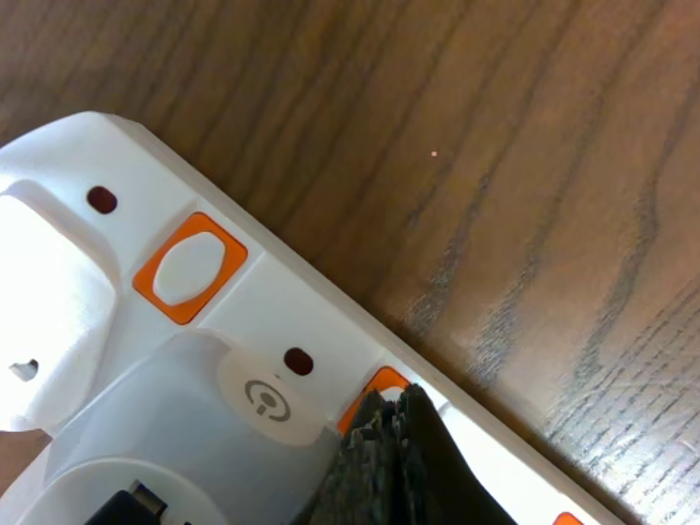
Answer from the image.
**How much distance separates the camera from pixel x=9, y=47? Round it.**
Estimated at 13 centimetres.

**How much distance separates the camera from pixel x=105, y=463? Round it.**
Estimated at 7 centimetres.

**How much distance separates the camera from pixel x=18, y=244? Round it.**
Estimated at 10 centimetres.

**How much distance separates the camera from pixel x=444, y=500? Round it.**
Estimated at 6 centimetres.

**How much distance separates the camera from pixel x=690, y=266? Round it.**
Estimated at 11 centimetres.

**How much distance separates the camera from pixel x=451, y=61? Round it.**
Estimated at 11 centimetres.

